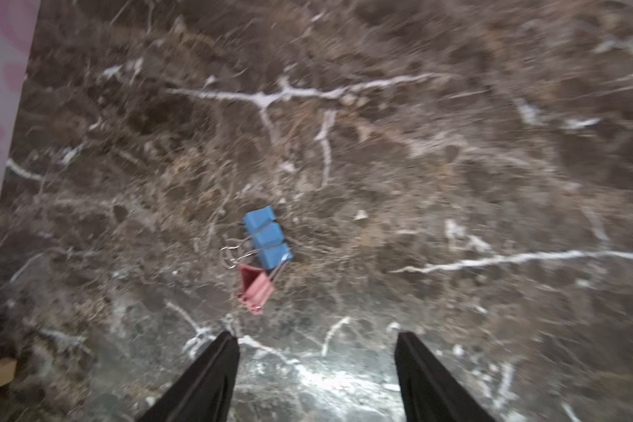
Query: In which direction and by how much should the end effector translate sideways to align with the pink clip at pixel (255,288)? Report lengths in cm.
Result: Left: 4.8 centimeters.
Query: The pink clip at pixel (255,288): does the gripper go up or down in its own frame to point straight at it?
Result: Down.
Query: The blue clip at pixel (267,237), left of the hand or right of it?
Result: Left.
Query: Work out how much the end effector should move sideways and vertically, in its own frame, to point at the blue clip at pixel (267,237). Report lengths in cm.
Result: Left: 4.5 centimeters, down: 3.0 centimeters.
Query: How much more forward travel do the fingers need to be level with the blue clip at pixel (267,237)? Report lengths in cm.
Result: About 11.9 centimeters.
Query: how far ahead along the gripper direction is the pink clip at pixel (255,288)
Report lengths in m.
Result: About 0.078 meters.
